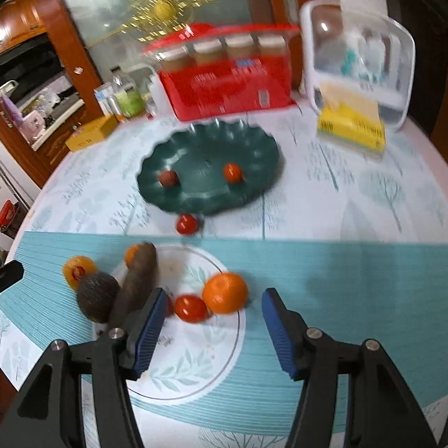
**Does the tomato at (191, 308) measure less than 2 cm from side to side?**
No

**How far does the white plate at (199, 361) lie from the point of view of this shot? Tell me briefly.**
The depth is 19.6 cm.

**Which is more close to camera, the tomato at (191, 308) or the dark green scalloped plate at (247, 145)? Tell me briefly.**
The tomato is closest.

**Judging from the image, how far is the tomato at (191, 308) from the dark green scalloped plate at (247, 145)? Tell me briefly.**
I'd say 28.8 cm.

